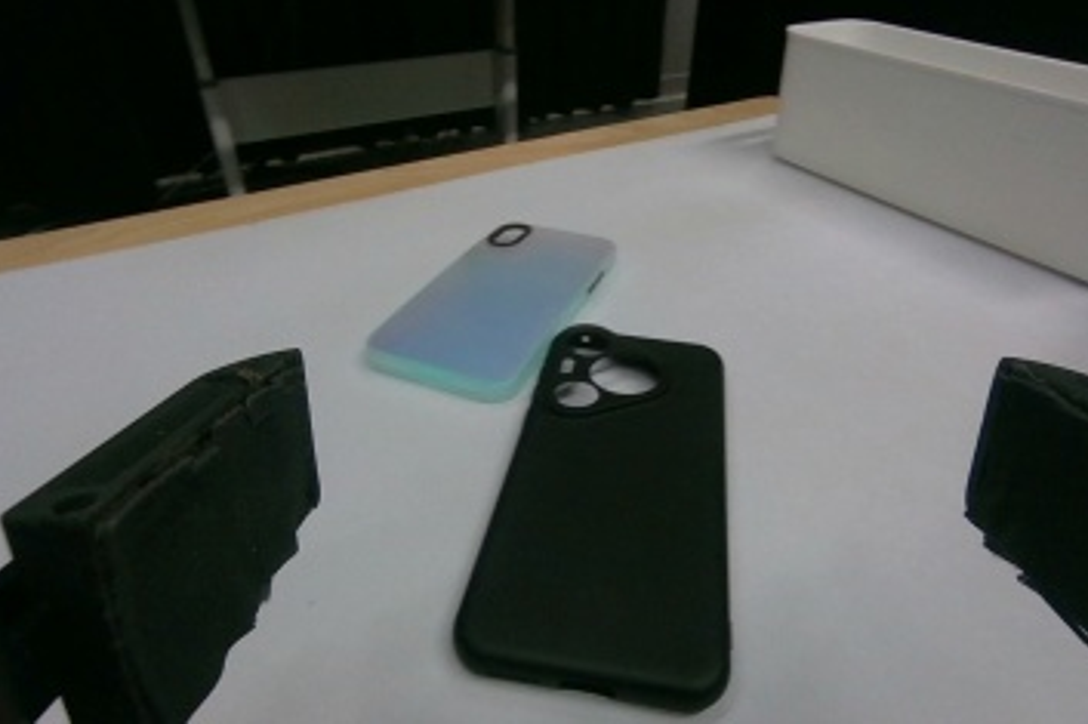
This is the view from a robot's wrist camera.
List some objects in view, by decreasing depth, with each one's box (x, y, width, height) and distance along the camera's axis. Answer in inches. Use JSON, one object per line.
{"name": "light blue phone case", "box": [367, 225, 246, 176], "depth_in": 12.1}
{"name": "black phone case", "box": [456, 327, 274, 385], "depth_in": 8.1}

